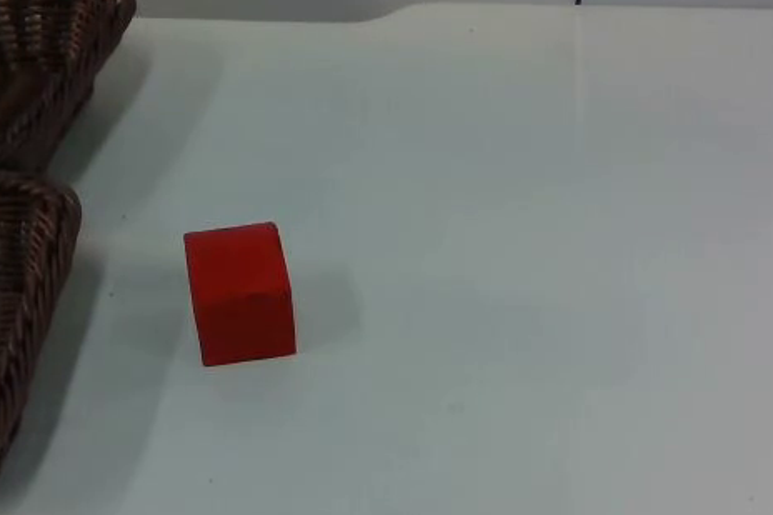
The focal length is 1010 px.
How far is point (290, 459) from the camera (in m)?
0.476
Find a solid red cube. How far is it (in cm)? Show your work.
Location: (239, 292)
Edge pixels: (231, 226), (250, 360)
Apparent size = √((250 - 231)² + (360 - 226)²) = 135 px
True size ≈ 6.7 cm
Depth = focal length × true size / apparent size = 1010 × 6.7 / 135 = 50.1 cm
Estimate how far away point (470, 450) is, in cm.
47.2
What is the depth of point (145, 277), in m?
0.562
